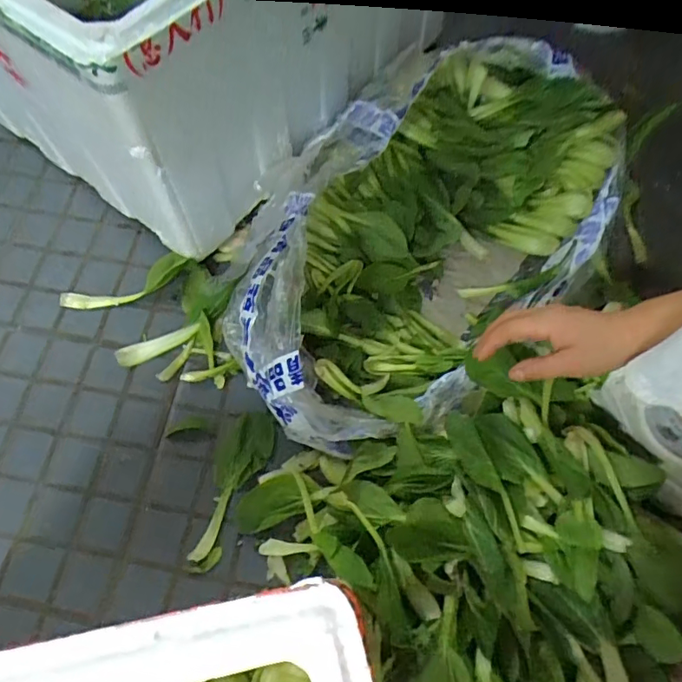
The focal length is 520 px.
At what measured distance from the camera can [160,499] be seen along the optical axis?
1.953ft

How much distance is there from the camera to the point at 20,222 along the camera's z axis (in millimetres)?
725

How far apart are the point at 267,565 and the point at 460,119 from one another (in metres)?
0.554

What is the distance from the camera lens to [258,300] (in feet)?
1.845

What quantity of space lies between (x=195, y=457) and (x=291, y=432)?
12.2 centimetres

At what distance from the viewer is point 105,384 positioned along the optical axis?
2.097 feet

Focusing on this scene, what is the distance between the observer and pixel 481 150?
2.047 feet

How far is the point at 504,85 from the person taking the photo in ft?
1.944

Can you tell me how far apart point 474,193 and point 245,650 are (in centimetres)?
57.8

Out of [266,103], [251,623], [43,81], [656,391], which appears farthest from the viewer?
[266,103]

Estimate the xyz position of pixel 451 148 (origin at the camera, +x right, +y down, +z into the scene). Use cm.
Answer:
(13.6, -23.5, 63.7)

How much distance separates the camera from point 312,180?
2.011ft

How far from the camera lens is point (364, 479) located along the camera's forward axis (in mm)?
539

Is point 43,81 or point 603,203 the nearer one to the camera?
point 43,81

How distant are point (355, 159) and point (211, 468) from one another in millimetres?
407

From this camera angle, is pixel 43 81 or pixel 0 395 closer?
pixel 43 81

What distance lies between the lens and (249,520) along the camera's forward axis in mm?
582

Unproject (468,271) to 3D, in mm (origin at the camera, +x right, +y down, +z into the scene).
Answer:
(169, -92, 686)

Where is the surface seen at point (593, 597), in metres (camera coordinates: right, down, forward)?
(0.222, 0.226, 0.458)

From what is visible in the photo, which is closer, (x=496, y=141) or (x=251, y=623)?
(x=251, y=623)

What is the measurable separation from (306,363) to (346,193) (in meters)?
0.222

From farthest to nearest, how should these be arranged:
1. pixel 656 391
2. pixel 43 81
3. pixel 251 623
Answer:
pixel 43 81 → pixel 656 391 → pixel 251 623

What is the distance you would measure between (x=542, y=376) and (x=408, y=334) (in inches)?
8.66
